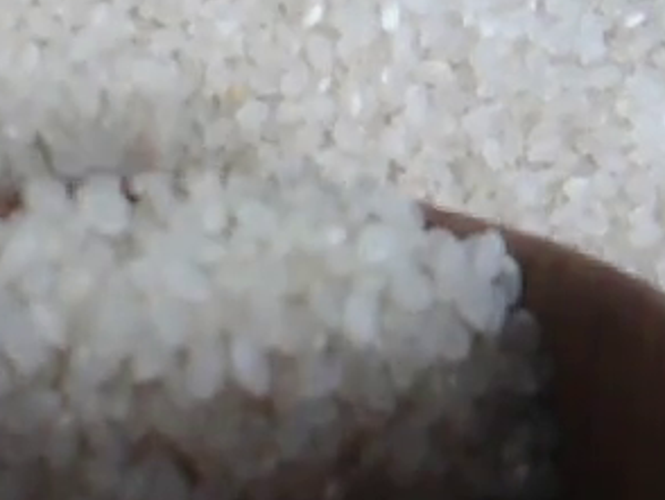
- the surface at (478,157) distance to camera (mm): 133
- the surface at (28,143) distance from lens (mm): 115
- the surface at (28,143) distance from the surface at (555,367) (mm): 58
- dist the surface at (478,157) to the surface at (575,428) (mm): 38
- measured depth of the surface at (575,428) (mm): 107
- the surface at (555,367) vs the surface at (419,159) nearer: surface at (555,367)
